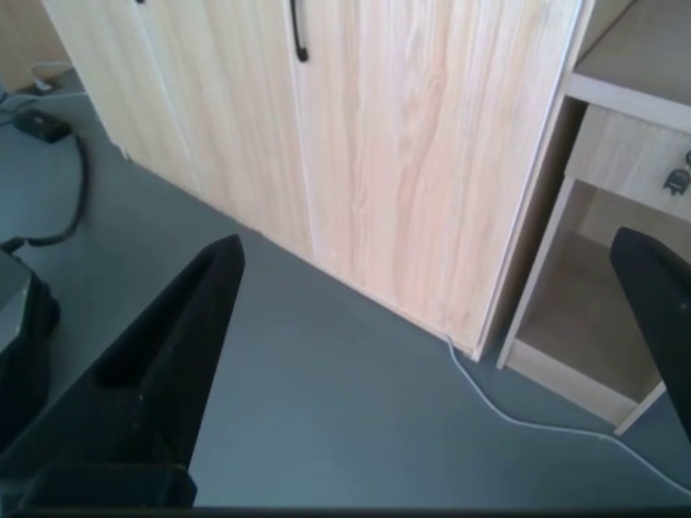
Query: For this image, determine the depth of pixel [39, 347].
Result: About 93.7 cm.
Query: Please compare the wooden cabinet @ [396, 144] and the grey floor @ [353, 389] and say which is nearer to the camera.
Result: The wooden cabinet.
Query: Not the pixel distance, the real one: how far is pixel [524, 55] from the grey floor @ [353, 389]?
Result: About 69.2 cm.
